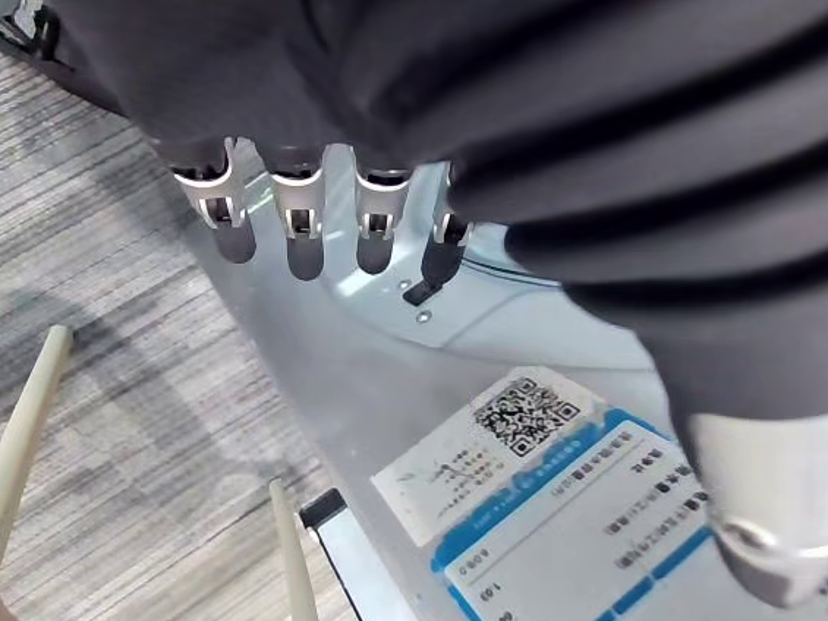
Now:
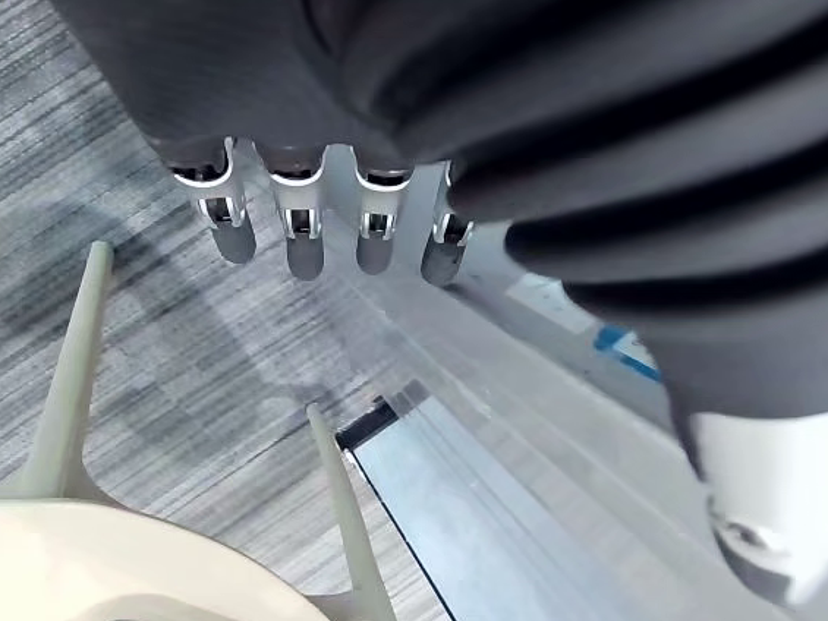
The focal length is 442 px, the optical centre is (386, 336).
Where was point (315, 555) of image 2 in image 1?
out of view
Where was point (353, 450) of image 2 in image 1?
[317, 528]
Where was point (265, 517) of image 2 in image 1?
[223, 599]
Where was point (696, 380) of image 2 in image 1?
on the gripper
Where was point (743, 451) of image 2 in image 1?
on the gripper
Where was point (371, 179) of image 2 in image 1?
on the gripper
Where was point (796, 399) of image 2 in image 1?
on the gripper
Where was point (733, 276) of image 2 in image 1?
on the gripper
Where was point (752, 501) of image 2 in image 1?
on the gripper
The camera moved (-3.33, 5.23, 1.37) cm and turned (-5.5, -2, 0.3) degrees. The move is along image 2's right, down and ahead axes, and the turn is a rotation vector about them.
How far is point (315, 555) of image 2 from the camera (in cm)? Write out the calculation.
Same point in image 1: out of view, so can't triangulate
Depth ≈ 90.1 cm
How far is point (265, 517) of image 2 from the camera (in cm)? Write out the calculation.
Same point in image 1: (223, 599)
Lens distortion: small
Without the rotation = (223, 599) rotated by (5.5, 2, -0.3) degrees = (249, 543)
Shift in y = 543 - 517 = 26 px
Pixels from centre = 543 - 336 = 207 px
Depth = (focal length × move down - pixels from centre × move ahead) / shift = (442 × 5.23 - 207 × 1.37) / 26 = (2311.66 - 283.59) / 26 = 2028.07 / 26 = 78.0 cm
